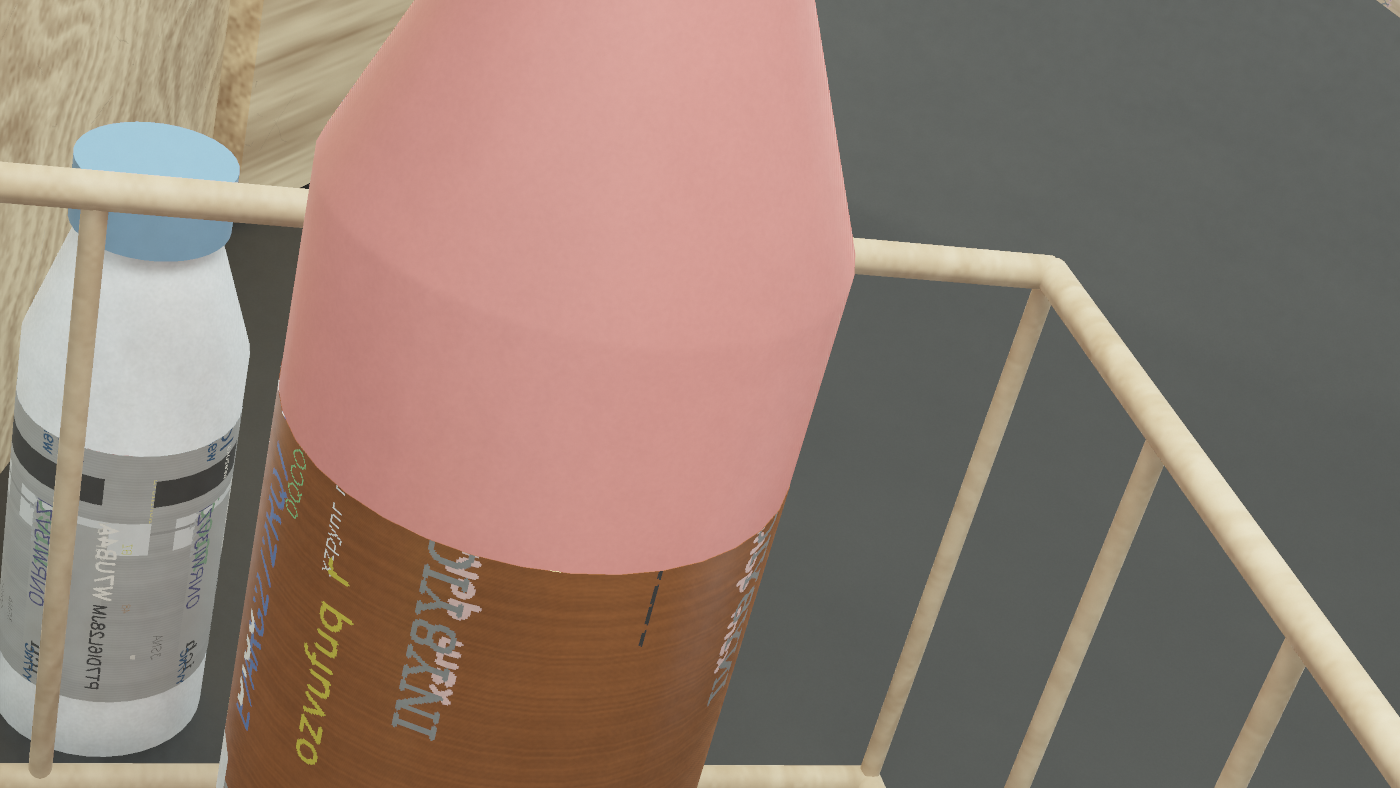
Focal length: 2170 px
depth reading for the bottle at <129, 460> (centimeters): 41.0
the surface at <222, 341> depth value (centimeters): 41.2
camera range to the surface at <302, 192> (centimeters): 37.3
